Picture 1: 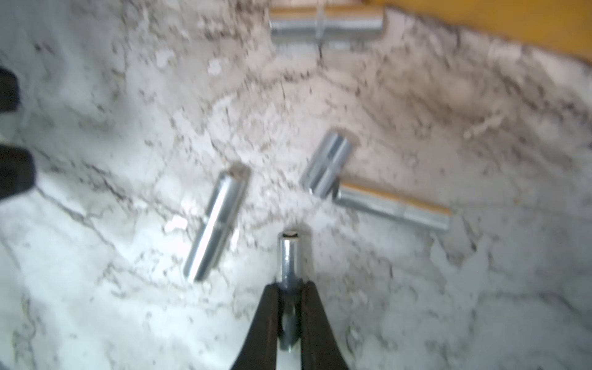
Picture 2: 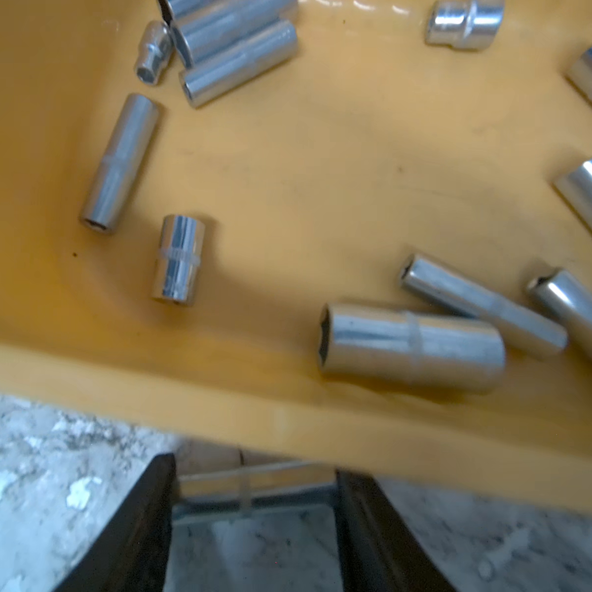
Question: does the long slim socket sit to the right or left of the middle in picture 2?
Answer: left

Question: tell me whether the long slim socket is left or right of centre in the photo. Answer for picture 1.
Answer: right

